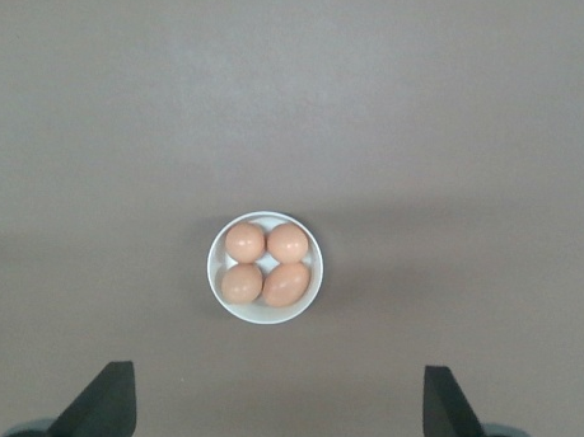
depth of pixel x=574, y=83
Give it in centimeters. 51.5 centimeters, roughly.
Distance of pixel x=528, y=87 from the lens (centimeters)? I'd estimate 51.7 centimeters.
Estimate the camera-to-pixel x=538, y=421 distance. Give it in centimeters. 57.9 centimeters from the camera.
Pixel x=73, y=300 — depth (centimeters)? 56.9 centimeters, roughly.
